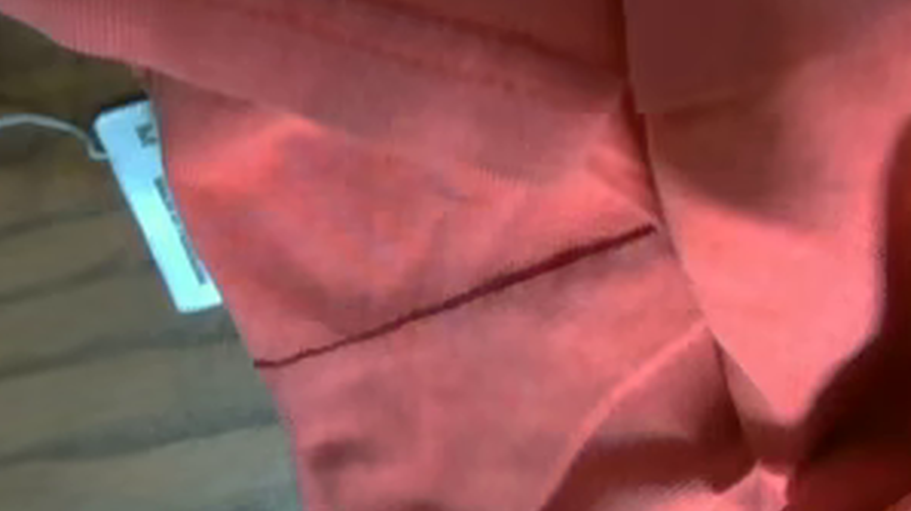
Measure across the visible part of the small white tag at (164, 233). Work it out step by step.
Physical span ≈ 3.2 cm
Opposite edges: (118, 107), (193, 310)
Apparent span = √((193 − 118)² + (310 − 107)²) = 216 px
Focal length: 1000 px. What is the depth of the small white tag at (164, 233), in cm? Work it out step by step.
Depth = focal length × physical span / apparent span = 1000 × 3.2 / 216 = 14.8 cm
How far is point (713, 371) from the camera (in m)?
0.16
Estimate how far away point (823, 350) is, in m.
0.14
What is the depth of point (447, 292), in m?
0.15
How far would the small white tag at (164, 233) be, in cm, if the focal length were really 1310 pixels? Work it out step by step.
Depth = focal length × physical span / apparent span = 1310 × 3.2 / 216 = 19.4 cm
